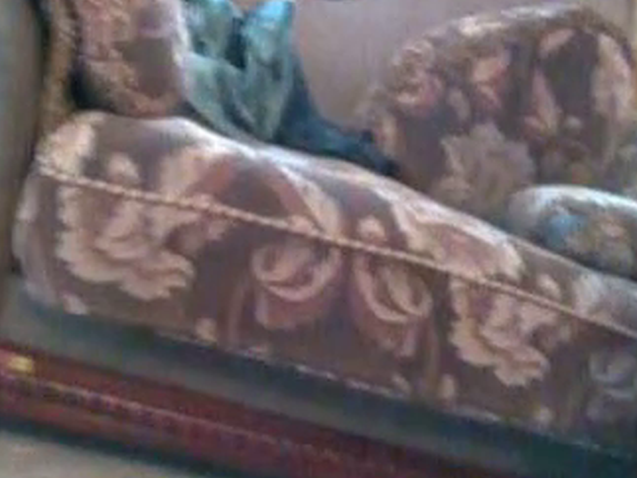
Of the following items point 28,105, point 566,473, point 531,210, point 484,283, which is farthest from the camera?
point 531,210

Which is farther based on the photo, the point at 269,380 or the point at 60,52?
the point at 269,380

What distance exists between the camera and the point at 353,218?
100.7 cm

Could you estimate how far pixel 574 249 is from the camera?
1304 mm

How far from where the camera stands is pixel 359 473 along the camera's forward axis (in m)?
1.13

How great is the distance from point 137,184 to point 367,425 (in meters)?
0.51

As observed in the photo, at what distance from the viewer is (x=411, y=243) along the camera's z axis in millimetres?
1026

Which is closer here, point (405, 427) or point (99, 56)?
point (99, 56)

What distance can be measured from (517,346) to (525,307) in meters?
0.05

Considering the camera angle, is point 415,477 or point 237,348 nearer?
point 237,348

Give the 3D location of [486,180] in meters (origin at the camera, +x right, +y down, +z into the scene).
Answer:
(0.422, -0.108, 1.651)

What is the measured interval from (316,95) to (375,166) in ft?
1.06

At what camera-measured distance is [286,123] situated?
4.982ft

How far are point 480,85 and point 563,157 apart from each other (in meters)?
0.28

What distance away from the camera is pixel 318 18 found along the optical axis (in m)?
1.84

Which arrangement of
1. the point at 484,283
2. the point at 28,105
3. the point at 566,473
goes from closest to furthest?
the point at 28,105, the point at 484,283, the point at 566,473

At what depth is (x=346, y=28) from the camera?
185.6cm

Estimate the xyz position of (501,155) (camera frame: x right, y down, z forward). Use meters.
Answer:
(0.468, -0.158, 1.676)

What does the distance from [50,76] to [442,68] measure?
1.02m

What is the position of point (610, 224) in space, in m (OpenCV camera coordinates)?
(0.588, -0.021, 1.323)

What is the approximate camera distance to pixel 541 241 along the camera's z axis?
1351 millimetres

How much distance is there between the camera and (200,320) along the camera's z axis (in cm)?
94.1

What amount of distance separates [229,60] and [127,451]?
2.178ft
